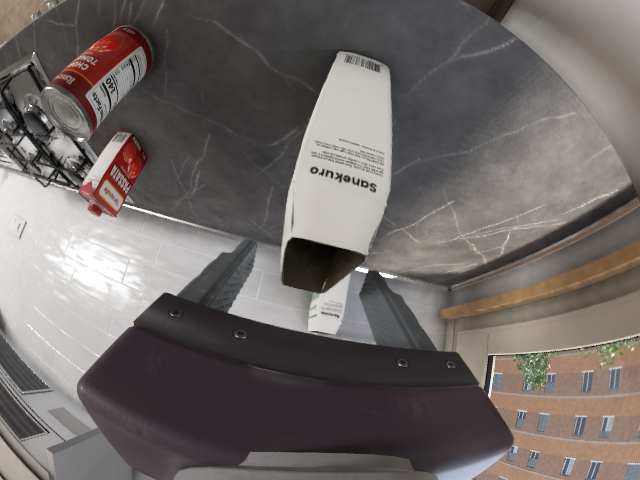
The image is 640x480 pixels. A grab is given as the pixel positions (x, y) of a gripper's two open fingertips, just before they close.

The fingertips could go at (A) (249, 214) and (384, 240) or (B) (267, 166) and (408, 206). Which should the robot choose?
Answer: B

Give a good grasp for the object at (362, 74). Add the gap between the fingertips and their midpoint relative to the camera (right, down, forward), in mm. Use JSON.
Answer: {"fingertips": [[280, 150], [389, 213]], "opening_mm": 63, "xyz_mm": [10, -25, 108]}

